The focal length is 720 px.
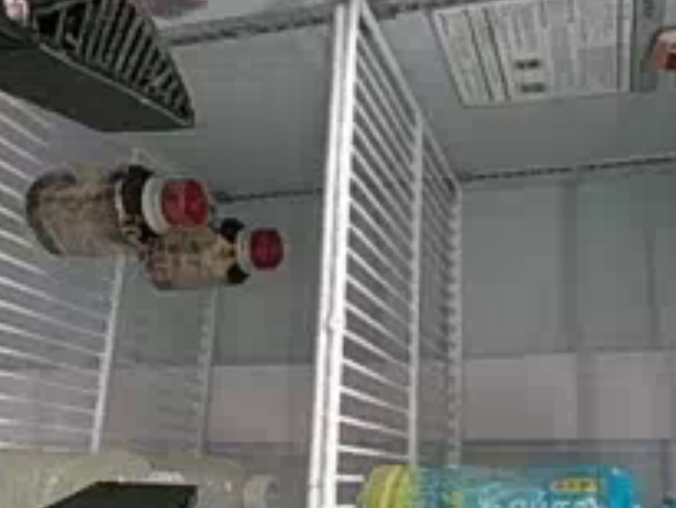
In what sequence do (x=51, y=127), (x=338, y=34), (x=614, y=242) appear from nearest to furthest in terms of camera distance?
(x=338, y=34), (x=51, y=127), (x=614, y=242)

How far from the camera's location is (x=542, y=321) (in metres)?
0.71

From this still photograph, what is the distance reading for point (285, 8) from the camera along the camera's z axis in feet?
1.73

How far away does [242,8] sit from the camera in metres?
0.53

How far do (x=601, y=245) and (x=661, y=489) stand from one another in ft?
0.81

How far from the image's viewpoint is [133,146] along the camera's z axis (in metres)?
0.72

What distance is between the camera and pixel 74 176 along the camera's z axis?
0.58 metres

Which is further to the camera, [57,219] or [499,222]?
[499,222]

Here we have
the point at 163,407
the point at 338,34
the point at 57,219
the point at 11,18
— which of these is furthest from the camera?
the point at 163,407

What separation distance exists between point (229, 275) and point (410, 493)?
32.9cm

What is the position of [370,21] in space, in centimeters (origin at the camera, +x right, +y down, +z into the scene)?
(2.5, -15.9, 50.5)

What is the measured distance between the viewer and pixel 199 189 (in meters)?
0.58

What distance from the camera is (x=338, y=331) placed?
0.41 m

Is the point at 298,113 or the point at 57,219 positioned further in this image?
the point at 298,113

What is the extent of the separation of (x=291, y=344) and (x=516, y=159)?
12.30 inches

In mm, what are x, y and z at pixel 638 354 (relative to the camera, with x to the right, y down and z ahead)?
(288, 96, 650)

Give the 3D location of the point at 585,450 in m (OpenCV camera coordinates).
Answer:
(0.235, 0.186, 0.644)

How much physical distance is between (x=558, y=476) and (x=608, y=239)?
38.1 cm

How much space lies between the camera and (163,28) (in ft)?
1.85

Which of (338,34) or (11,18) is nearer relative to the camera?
(11,18)

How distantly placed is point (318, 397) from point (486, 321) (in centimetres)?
37.2

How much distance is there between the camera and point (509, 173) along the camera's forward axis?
739 mm

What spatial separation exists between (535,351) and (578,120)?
0.763ft
